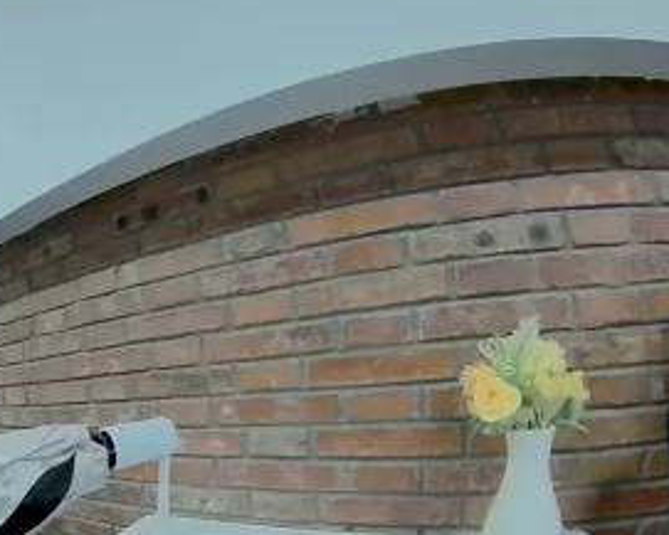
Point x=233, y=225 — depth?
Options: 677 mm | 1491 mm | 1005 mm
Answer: 677 mm
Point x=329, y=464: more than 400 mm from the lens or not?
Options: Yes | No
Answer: Yes
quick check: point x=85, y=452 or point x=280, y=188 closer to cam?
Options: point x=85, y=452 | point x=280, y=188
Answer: point x=85, y=452
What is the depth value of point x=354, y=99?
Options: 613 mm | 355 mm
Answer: 613 mm
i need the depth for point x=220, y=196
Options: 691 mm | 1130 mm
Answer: 691 mm
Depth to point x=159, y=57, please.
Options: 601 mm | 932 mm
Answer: 601 mm
